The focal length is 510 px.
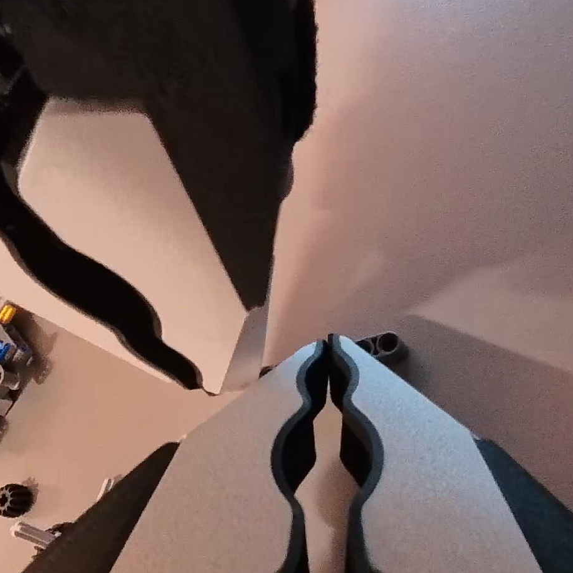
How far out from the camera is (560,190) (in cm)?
14.8

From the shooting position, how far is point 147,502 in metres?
0.08

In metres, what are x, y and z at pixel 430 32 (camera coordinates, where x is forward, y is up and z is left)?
(0.198, 0.084, -0.052)

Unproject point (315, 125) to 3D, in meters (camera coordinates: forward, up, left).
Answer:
(0.207, 0.055, -0.012)

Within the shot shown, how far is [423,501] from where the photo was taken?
0.07 m

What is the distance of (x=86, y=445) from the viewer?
7.67 inches

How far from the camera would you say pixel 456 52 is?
189 mm

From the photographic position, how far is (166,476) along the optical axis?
3.29 inches

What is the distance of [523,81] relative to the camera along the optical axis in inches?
6.69

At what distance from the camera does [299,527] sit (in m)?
0.07

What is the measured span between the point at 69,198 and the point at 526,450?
114 millimetres

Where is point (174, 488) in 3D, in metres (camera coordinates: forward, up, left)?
(0.081, -0.035, 0.019)

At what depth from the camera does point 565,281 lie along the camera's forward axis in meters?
0.14
